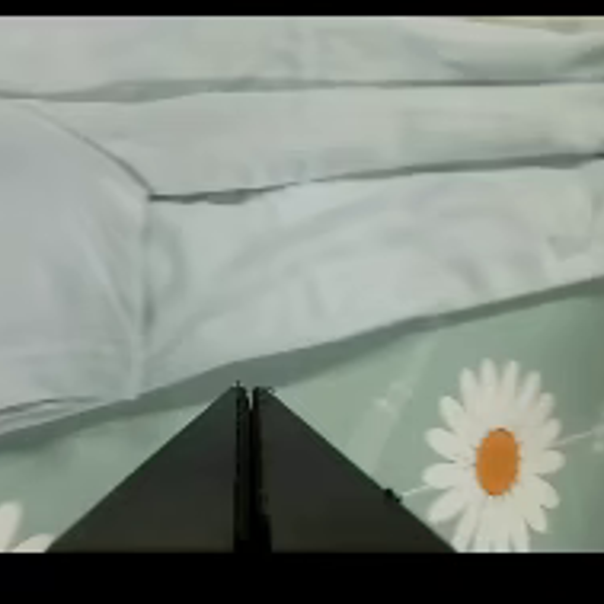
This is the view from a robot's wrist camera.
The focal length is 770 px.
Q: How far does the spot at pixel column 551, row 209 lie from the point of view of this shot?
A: It's about 48.4 cm away.
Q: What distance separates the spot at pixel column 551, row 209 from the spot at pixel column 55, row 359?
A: Just about 32.2 cm.
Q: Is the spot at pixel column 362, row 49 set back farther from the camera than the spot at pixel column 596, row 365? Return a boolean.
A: false
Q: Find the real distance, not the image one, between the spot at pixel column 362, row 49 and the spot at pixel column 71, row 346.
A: It's about 21.5 cm.
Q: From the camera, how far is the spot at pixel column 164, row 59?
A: Roughly 33.1 cm from the viewpoint.
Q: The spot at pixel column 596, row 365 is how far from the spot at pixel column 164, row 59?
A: Approximately 33.8 cm.
